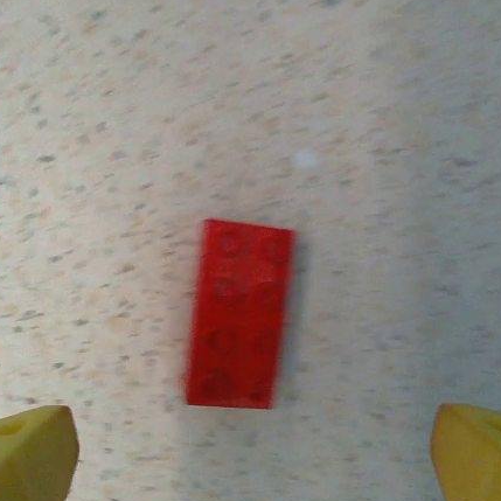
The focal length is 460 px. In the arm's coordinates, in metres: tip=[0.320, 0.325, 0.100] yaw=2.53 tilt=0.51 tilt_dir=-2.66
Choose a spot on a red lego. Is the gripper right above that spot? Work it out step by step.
Red lego: at (246, 259)
Spot straight below the gripper: (206, 360)
Error right in the picture ≈ 0.014 m
Error up in the picture ≈ 0.033 m
Picture right, in the arm's axes = (cos(yaw), sin(yaw)) = (cos(2.53), sin(2.53)) = (-0.819, 0.574)
Picture up, in the arm's axes = (-sin(yaw), cos(yaw)) = (-0.574, -0.819)
Move = error right × picture right + error up × picture up = 0.014 × (-0.819, 0.574) + 0.033 × (-0.574, -0.819) = (-0.030, -0.019) m
Goal = tip + move = (0.320, 0.325) + (-0.030, -0.019) = (0.290, 0.306) m
Length of the move = √((-0.030)² + (-0.019)²) = 0.036 m
Lined up (within 0.02 m)? 0.036 ≥ 0.02, so no
